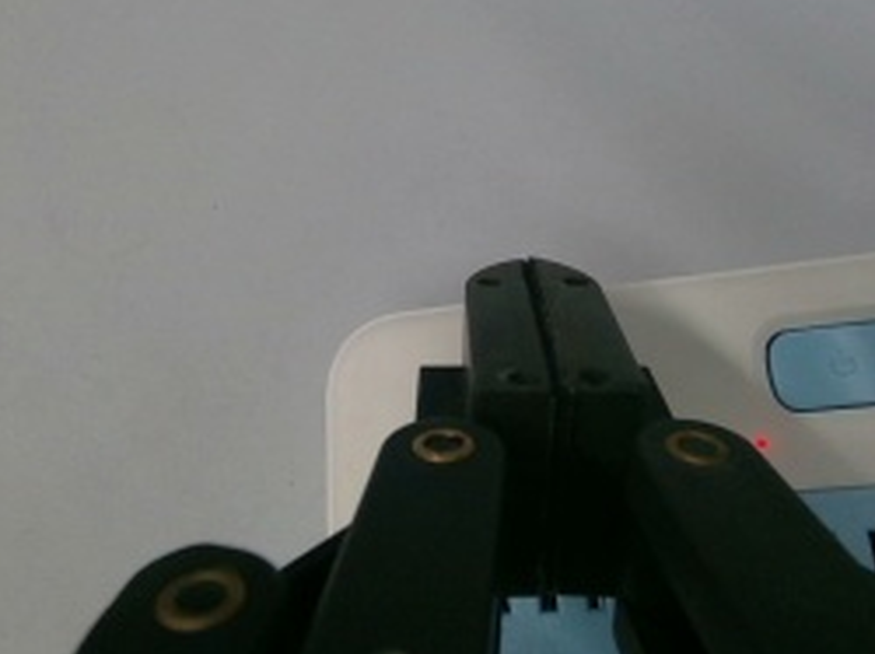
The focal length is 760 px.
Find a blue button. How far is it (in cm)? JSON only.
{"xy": [841, 365], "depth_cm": 9.9}
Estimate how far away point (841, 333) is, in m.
0.100
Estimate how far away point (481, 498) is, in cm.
6.2
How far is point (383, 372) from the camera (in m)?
0.115
